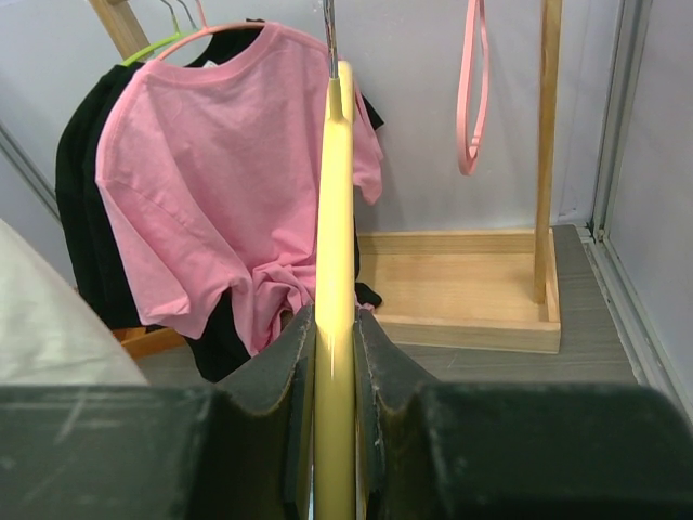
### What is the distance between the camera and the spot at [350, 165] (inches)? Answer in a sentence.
The spot at [350, 165] is at a depth of 6.0 in.

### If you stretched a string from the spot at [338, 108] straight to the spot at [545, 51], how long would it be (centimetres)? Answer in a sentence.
The actual distance between the spot at [338, 108] and the spot at [545, 51] is close to 37.6 cm.

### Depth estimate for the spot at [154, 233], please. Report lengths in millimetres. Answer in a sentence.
The spot at [154, 233] is at a depth of 513 mm.

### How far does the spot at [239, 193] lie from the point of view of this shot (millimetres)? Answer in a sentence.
In camera coordinates, the spot at [239, 193] has a depth of 600 mm.

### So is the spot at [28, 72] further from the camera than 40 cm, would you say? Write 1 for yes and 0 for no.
1

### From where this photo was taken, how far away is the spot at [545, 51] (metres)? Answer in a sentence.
The spot at [545, 51] lies at roughly 0.432 m from the camera.

